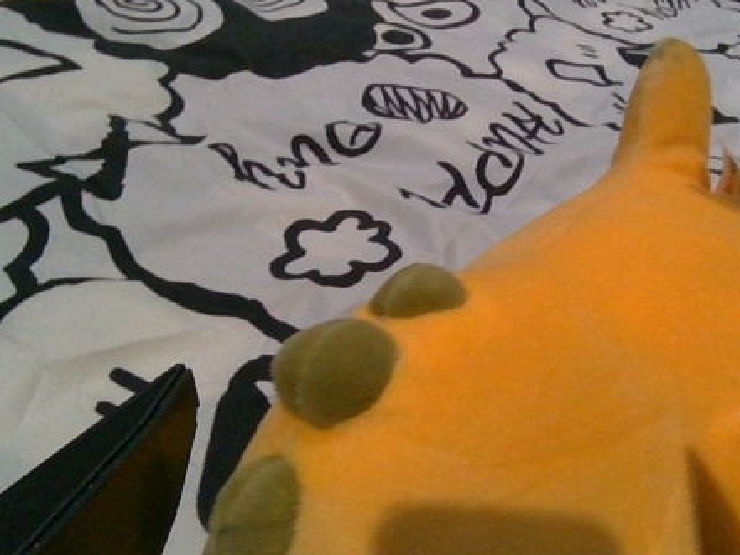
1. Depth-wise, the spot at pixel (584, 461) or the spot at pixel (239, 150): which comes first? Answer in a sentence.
Looking at the spot at pixel (584, 461) and the spot at pixel (239, 150), what sits nearer the lens is the spot at pixel (584, 461).
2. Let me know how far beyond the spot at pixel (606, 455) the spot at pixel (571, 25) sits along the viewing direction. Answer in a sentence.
The difference in camera distance, the spot at pixel (571, 25) minus the spot at pixel (606, 455), is 611 mm.
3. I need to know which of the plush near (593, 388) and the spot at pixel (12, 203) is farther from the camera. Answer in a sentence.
Between the plush near (593, 388) and the spot at pixel (12, 203), the one lying at greater depth is the spot at pixel (12, 203).
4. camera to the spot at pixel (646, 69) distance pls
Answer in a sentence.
Looking through the camera, the spot at pixel (646, 69) is about 228 mm away.
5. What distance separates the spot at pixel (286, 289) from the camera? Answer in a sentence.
In this image, the depth of the spot at pixel (286, 289) is roughly 314 mm.
